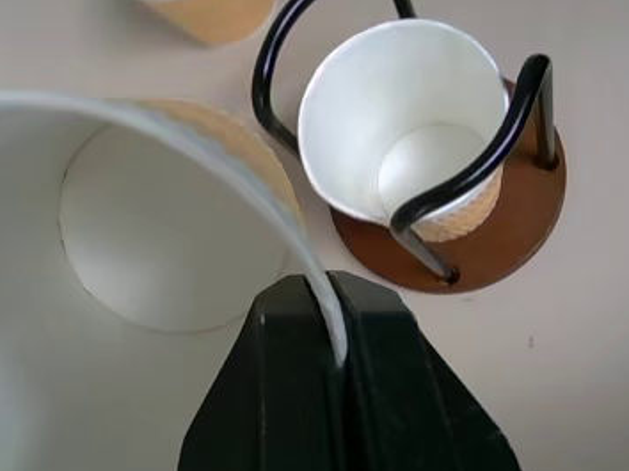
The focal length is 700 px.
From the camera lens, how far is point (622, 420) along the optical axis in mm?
293

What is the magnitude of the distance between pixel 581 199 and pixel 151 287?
22.1 centimetres

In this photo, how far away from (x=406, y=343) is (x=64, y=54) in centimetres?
38.7

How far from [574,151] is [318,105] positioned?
5.03 inches

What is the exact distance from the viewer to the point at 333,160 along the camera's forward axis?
0.880 feet

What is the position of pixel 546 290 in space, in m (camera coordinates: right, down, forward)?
(0.098, 0.024, 0.308)

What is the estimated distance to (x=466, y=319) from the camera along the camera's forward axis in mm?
316

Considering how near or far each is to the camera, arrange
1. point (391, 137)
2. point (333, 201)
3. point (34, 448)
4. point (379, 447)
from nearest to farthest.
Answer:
point (379, 447), point (34, 448), point (333, 201), point (391, 137)

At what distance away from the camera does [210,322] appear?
0.504 ft

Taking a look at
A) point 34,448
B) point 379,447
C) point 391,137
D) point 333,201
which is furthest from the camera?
point 391,137

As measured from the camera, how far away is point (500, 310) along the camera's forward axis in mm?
313

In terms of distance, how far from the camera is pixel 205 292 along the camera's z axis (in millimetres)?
151

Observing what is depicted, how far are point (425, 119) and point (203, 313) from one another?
179mm

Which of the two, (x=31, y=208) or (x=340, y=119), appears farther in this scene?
(x=340, y=119)

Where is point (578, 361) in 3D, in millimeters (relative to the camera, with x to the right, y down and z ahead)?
(108, 52, 300)

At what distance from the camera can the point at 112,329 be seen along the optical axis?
0.149 m

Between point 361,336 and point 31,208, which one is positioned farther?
point 31,208

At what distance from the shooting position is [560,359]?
30.3 cm

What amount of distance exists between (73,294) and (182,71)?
0.839 feet

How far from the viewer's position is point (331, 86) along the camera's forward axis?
0.255 meters

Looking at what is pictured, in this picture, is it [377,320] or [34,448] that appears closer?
[377,320]

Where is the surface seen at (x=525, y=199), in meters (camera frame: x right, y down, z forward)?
(0.089, -0.015, 0.309)
